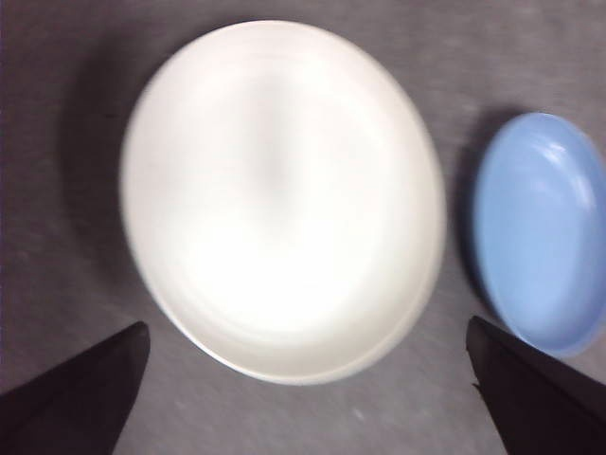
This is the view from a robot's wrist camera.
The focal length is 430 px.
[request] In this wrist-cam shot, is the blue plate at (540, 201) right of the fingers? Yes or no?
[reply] yes
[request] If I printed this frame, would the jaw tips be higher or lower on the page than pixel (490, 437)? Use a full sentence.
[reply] The jaw tips are higher in the frame.
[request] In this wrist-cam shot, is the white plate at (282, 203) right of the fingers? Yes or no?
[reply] no
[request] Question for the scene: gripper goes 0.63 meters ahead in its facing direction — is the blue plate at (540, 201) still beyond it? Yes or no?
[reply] no
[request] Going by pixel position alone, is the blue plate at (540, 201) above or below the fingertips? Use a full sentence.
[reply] The blue plate at (540, 201) appears above the fingertips in the image.
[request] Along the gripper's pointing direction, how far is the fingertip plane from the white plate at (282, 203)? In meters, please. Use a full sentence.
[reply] Moving straight along its axis, the tool tip reaches the level of the white plate at (282, 203) after 0.152 meters.
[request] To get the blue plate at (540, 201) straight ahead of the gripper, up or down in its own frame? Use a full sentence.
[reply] To aim directly at the blue plate at (540, 201), the end effector must shift, in its own frame, down.
